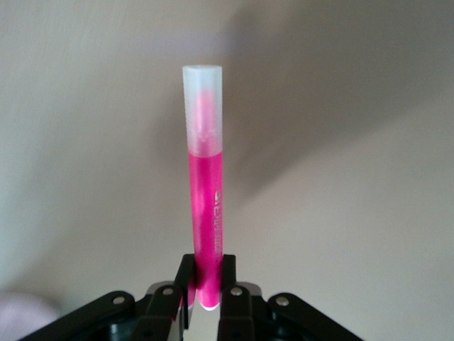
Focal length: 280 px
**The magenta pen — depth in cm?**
10.4cm

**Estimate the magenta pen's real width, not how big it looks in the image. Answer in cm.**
1.4cm

